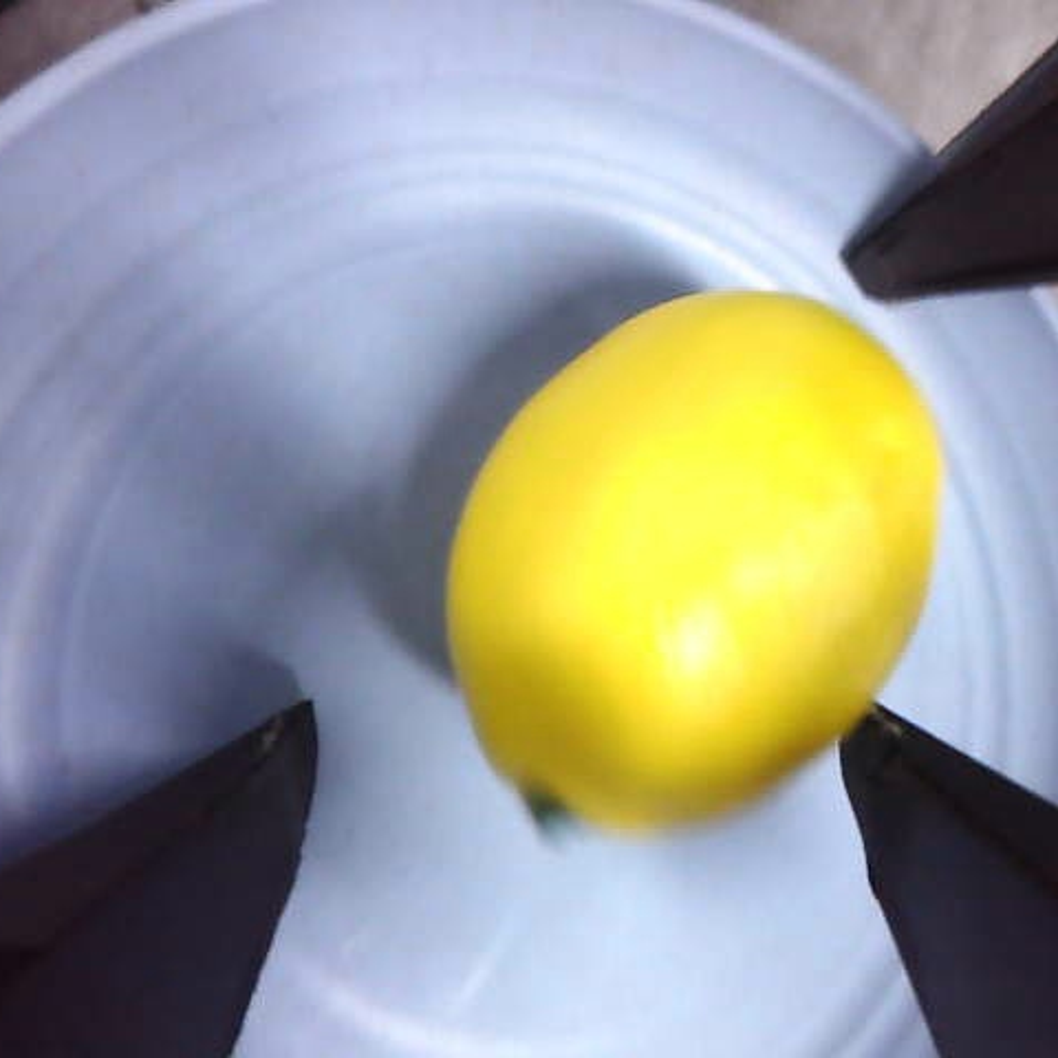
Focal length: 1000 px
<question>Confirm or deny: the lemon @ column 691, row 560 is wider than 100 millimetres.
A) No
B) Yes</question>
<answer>A</answer>
